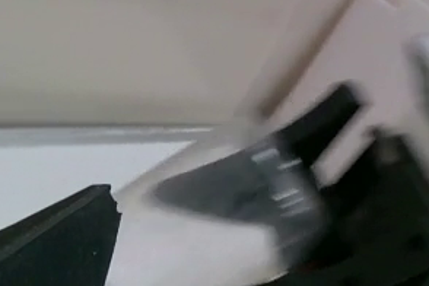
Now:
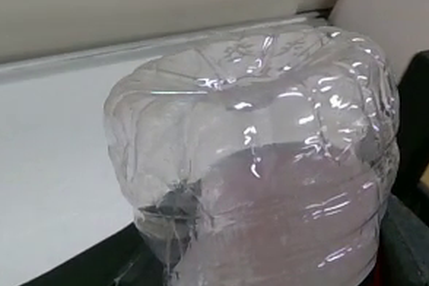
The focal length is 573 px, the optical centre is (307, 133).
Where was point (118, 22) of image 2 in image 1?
[64, 107]
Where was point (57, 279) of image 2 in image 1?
on the gripper
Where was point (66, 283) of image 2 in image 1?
on the gripper
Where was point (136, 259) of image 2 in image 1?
on the gripper
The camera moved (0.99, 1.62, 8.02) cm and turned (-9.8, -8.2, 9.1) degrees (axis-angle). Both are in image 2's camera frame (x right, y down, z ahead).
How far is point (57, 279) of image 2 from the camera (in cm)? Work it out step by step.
Match in image 1: it moves with the camera, so can't triangulate
Estimated depth ≈ 8.7 cm
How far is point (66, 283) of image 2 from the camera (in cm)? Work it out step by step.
Match in image 1: it moves with the camera, so can't triangulate
Estimated depth ≈ 8.4 cm
